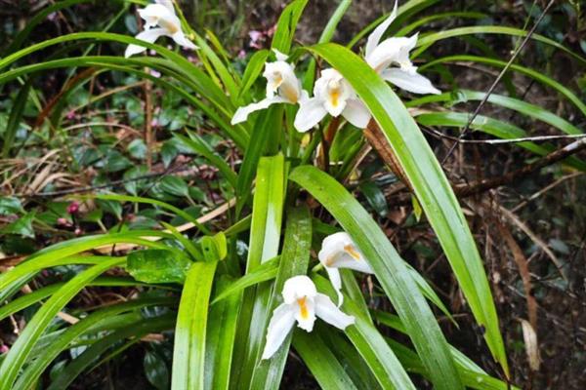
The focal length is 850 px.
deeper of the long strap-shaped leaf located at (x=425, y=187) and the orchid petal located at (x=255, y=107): the orchid petal
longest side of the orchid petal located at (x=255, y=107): 5.7 centimetres
